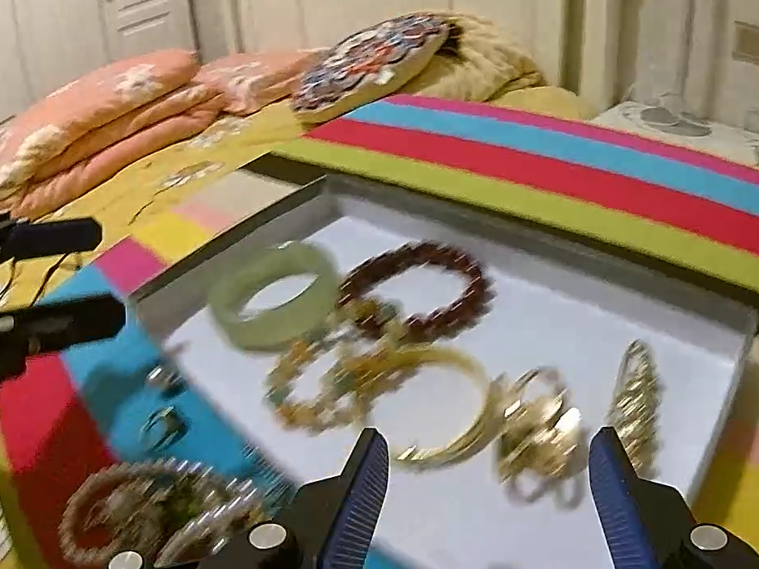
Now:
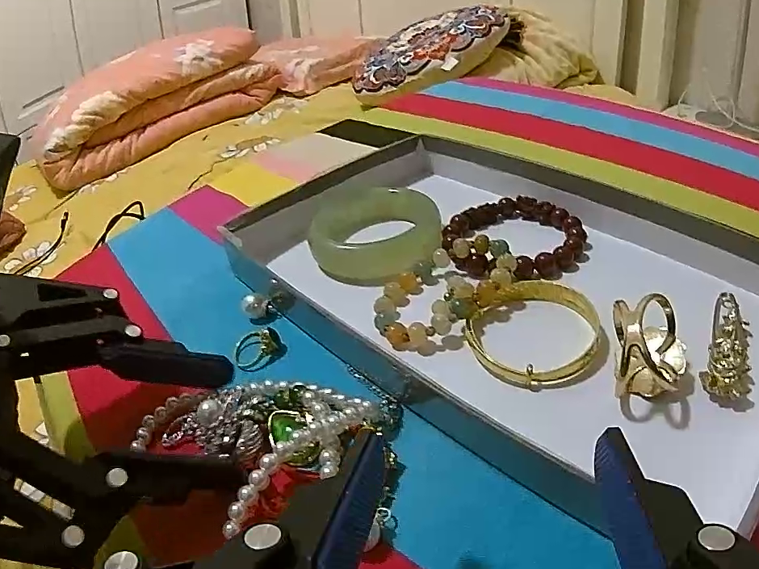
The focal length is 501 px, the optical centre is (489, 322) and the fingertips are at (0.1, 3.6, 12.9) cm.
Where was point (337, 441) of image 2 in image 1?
[230, 528]
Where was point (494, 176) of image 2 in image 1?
[398, 219]
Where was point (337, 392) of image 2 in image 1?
[231, 476]
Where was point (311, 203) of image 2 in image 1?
[214, 264]
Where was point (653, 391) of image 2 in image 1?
[547, 465]
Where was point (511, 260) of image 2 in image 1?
[398, 325]
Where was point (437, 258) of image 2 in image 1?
[329, 323]
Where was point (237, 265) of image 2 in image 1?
[147, 333]
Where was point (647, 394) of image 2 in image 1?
[542, 468]
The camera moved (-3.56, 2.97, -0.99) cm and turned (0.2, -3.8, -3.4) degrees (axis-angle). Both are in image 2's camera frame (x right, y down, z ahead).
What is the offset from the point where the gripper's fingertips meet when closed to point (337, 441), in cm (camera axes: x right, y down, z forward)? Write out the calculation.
Match in image 1: (230, 528)
Lens distortion: too large to triangulate
Depth ≈ 17.2 cm
Right of the camera ≈ -5.5 cm
Down from the camera ≈ 4.3 cm
From the fingertips = (right, down, depth) - fingertips = (-5.5, 4.3, 17.2) - (0.1, 3.6, 12.9) = (-5.6, 0.7, 4.3) cm
Between the fingers? no
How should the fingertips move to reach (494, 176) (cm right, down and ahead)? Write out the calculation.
Match in image 1: (398, 219)
Lens distortion: small
Corrected for the turn = (398, 219) rotated by (-0.2, 3.8, 3.4) degrees = (438, 218)
Parallax in x = 438 - 494 = -56 px
Pixels from centre = 438 - 489 = -51 px
Depth = (focal length · move right - pixels from centre · move ahead) / parallax = (501 · (-3.56) - (-51) · (-0.99)) / (-56) = (-1783.56 - 50.49) / (-56) = -1834.05 / (-56) = 32.8 cm
Right of the camera ≈ 0.3 cm
Down from the camera ≈ -9.9 cm
From the fingertips = (right, down, depth) - fingertips = (0.3, -9.9, 32.8) - (0.1, 3.6, 12.9) = (0.2, -13.5, 19.9) cm
Between the fingers? no
